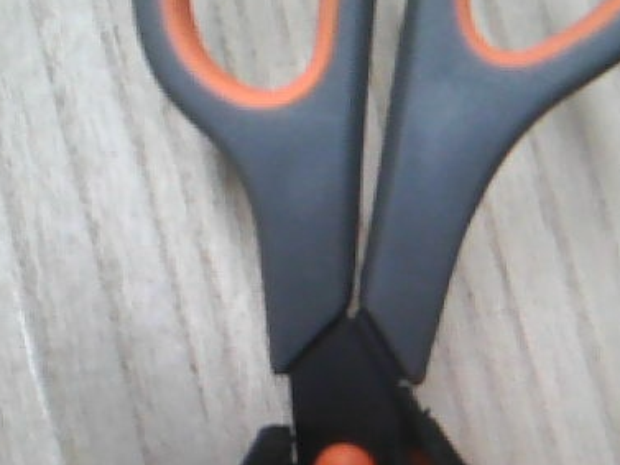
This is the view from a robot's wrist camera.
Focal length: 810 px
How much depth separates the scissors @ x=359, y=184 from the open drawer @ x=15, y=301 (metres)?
That's about 0.038 meters.

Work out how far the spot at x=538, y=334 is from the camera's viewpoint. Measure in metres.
The depth is 0.166 meters.

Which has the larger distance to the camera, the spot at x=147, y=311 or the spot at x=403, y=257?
That would be the spot at x=147, y=311.

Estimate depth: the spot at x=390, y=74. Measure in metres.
It's about 0.167 meters away.

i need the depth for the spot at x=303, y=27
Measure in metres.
0.171 meters.

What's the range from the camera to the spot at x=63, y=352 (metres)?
Roughly 0.148 meters.

